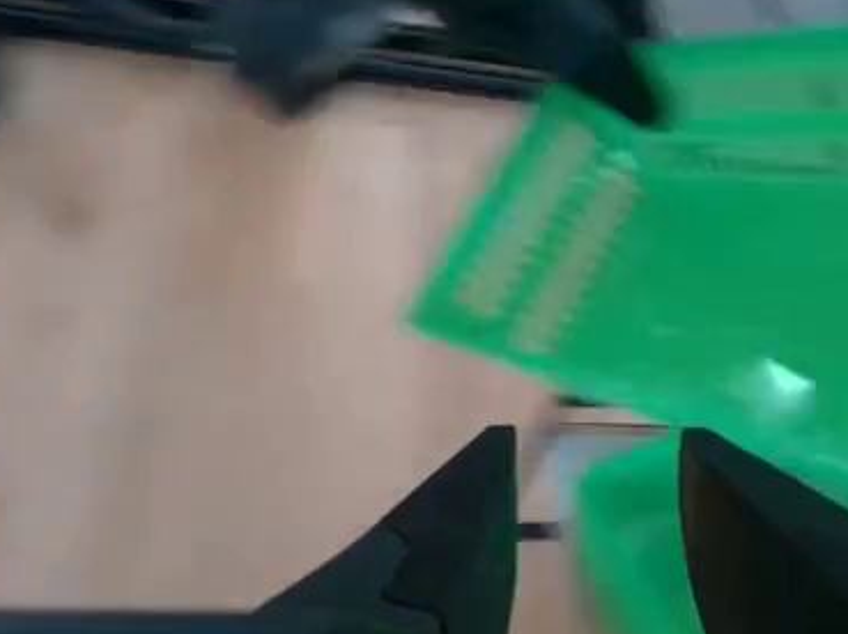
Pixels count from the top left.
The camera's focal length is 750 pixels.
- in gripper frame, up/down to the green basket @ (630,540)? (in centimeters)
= down by 12.0
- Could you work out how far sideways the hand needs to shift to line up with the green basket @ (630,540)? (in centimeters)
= right by 3.4
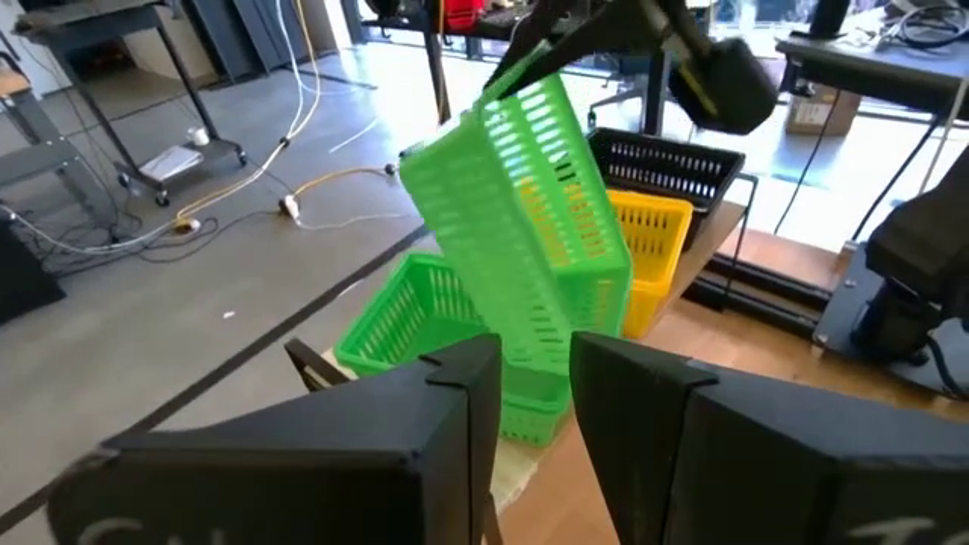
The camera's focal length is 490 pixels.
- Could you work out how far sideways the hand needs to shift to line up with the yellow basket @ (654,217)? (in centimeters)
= right by 13.1
